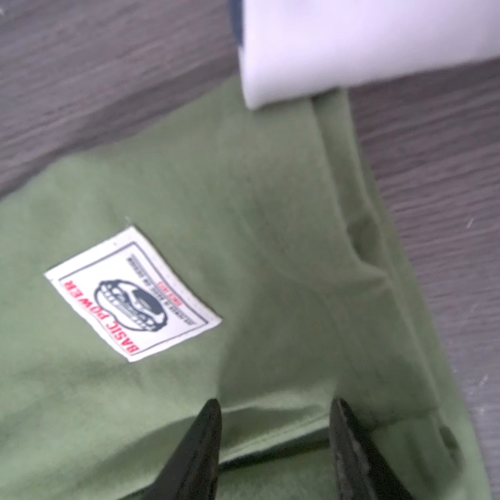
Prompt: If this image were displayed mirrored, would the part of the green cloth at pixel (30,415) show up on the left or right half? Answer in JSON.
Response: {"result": "right"}

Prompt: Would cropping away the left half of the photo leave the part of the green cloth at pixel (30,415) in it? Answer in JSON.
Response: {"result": "no"}

